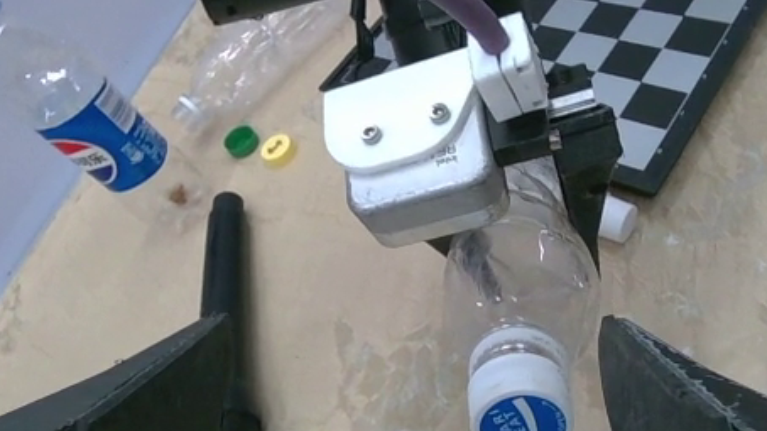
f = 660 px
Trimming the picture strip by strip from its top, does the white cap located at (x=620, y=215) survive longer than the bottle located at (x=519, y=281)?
no
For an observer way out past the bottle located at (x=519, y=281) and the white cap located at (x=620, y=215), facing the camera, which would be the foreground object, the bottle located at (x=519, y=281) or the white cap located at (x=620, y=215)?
the white cap
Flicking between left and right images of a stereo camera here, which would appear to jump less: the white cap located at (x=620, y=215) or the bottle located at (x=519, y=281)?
the white cap
